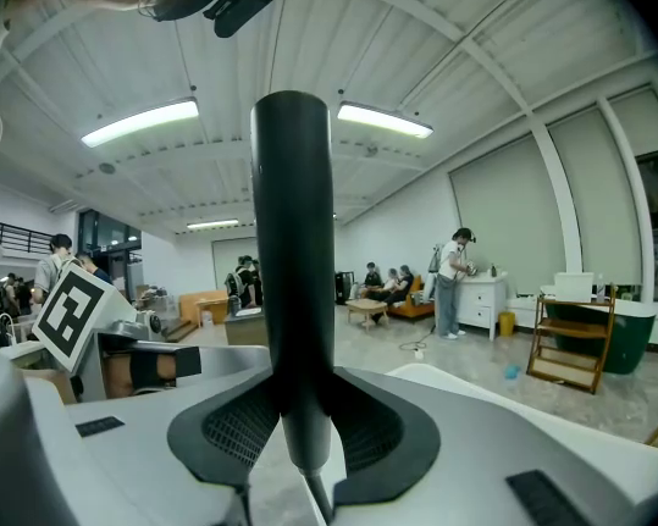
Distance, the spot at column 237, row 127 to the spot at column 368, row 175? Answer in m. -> 2.461 m
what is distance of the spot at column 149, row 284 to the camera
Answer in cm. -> 392.2 cm
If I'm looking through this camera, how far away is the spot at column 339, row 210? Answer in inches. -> 199.4 in
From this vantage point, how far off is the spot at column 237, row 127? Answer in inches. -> 66.8 in
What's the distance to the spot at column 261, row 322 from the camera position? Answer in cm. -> 170.5 cm
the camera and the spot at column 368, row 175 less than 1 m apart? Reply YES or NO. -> NO
